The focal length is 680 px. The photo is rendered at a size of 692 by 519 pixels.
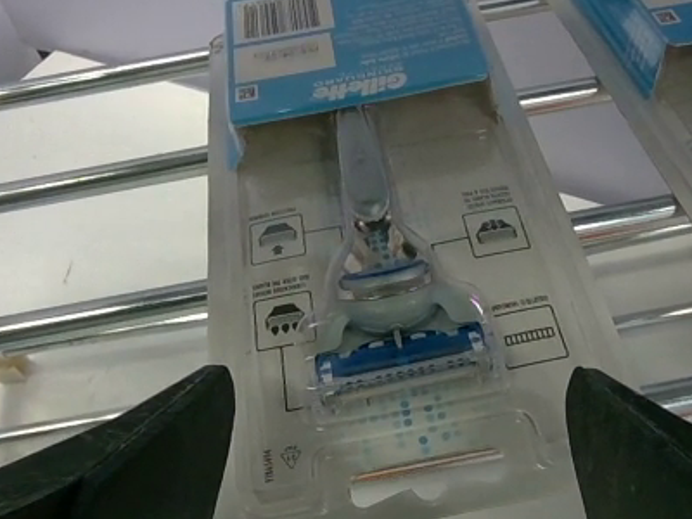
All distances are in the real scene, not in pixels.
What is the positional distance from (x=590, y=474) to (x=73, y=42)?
2.023 ft

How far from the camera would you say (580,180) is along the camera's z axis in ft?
1.463

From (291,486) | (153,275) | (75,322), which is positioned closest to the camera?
(291,486)

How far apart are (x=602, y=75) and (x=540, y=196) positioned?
65 mm

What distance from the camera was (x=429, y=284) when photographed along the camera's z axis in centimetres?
17.4

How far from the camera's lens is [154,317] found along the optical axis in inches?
7.84

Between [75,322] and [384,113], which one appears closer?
[75,322]

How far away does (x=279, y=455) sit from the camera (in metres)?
0.161

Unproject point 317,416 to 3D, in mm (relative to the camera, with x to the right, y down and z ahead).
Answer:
(-7, 38, 165)

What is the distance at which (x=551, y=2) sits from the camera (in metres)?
0.257

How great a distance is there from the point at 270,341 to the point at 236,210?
0.163ft

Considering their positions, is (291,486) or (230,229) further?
(230,229)

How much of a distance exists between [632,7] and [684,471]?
182 mm

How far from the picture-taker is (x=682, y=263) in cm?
39.6

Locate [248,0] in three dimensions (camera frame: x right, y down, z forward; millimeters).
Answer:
(-35, -93, 250)

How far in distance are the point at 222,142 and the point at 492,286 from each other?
107 millimetres

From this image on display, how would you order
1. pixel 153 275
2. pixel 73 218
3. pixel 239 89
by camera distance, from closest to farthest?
pixel 239 89 → pixel 153 275 → pixel 73 218

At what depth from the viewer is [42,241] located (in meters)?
0.490

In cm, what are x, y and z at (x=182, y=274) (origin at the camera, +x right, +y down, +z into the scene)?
(-10.6, 1.0, 45.3)

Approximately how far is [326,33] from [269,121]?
0.042m

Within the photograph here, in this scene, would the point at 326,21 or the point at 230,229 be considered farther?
the point at 326,21

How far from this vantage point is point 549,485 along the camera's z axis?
0.144 m

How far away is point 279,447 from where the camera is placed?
162 mm
